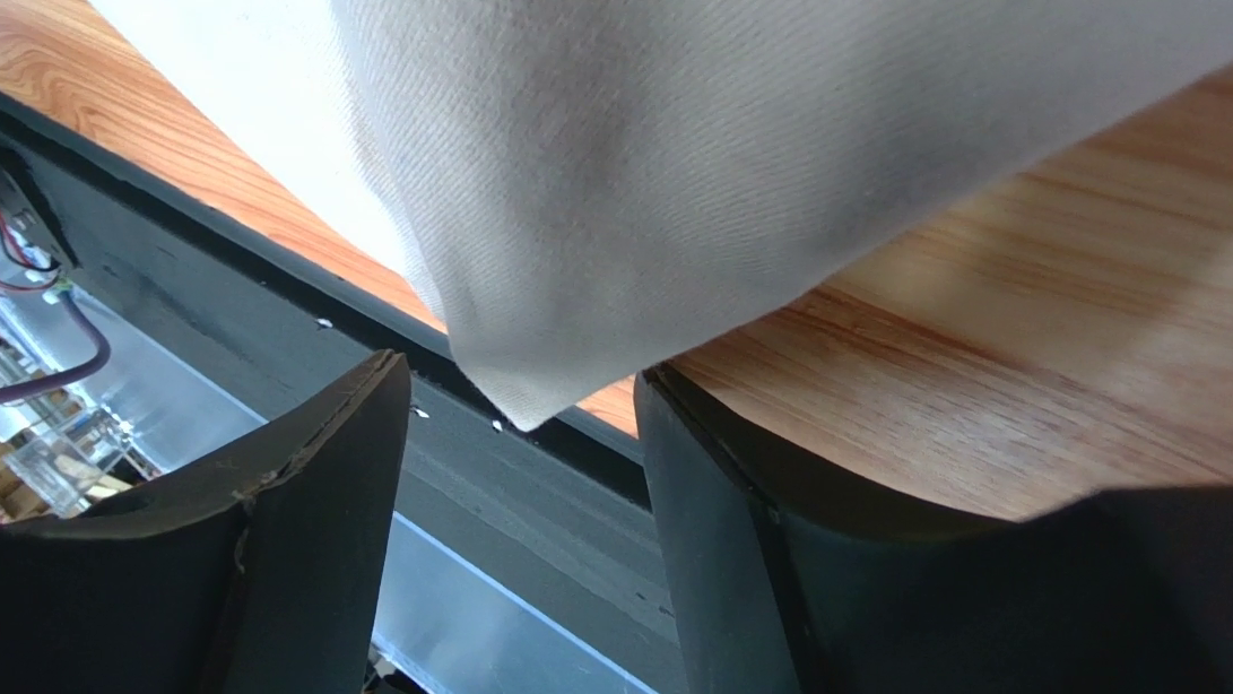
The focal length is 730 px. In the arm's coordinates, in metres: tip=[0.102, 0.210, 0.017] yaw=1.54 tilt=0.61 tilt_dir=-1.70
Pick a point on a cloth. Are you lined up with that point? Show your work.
Cloth: at (616, 93)
Going straight down, the gripper lands at: (534, 359)
Error right in the picture ≈ 0.012 m
Error up in the picture ≈ 0.065 m
Picture right, in the arm's axes = (cos(yaw), sin(yaw)) = (cos(1.54), sin(1.54)) = (0.031, 1.000)
Picture up, in the arm's axes = (-sin(yaw), cos(yaw)) = (-1.000, 0.031)
Move = error right * picture right + error up * picture up = 0.012 * (0.031, 1.000) + 0.065 * (-1.000, 0.031) = (-0.065, 0.014) m
Target = tip + move = (0.102, 0.210) + (-0.065, 0.014) = (0.037, 0.224) m
Length of the move = sqrt((-0.065)^2 + 0.014^2) = 0.066 m
Lined up (within 0.02 m)? 0.066 >= 0.02, so no
